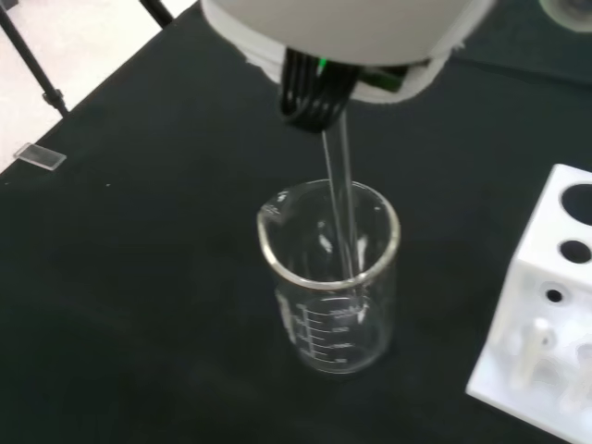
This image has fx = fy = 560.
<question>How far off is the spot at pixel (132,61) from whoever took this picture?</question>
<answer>About 573 mm from the camera.</answer>
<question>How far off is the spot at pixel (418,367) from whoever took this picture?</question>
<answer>About 329 mm from the camera.</answer>
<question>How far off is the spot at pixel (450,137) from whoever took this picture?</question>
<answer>About 451 mm from the camera.</answer>
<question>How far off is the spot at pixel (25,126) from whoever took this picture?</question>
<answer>About 1779 mm from the camera.</answer>
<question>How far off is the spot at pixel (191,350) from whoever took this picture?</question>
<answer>About 354 mm from the camera.</answer>
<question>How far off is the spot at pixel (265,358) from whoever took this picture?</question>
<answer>About 344 mm from the camera.</answer>
